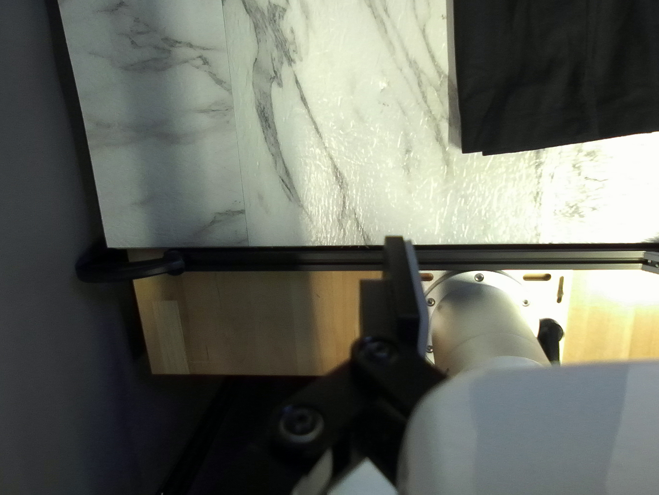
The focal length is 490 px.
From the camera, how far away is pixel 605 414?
6.8 centimetres

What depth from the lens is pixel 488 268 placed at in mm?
502

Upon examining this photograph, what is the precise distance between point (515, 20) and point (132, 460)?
649mm

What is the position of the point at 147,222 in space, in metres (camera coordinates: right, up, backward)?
(-0.193, 0.027, -0.531)

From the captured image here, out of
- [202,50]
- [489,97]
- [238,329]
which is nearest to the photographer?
[489,97]

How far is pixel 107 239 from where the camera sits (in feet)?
1.772

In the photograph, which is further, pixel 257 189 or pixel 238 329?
pixel 238 329

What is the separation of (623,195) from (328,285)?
30.4 centimetres

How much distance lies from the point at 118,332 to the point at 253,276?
190 mm

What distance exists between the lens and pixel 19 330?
452mm

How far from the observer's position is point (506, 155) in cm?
46.5

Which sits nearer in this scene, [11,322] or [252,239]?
[11,322]

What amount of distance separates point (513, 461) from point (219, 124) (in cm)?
47.0

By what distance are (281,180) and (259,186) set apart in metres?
0.024

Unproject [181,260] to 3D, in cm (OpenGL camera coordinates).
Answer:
(-15.3, -1.3, -51.8)

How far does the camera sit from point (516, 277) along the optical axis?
0.504 m

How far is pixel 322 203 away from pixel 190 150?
14.2cm

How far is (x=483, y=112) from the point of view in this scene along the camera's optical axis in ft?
1.435

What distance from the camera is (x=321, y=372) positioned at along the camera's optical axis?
575mm

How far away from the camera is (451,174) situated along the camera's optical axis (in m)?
0.477

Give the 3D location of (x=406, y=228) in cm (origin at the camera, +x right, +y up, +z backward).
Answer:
(7.8, 1.9, -50.0)

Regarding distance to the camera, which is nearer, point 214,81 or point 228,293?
point 214,81

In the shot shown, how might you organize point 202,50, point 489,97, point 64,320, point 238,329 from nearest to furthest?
point 489,97 < point 202,50 < point 64,320 < point 238,329
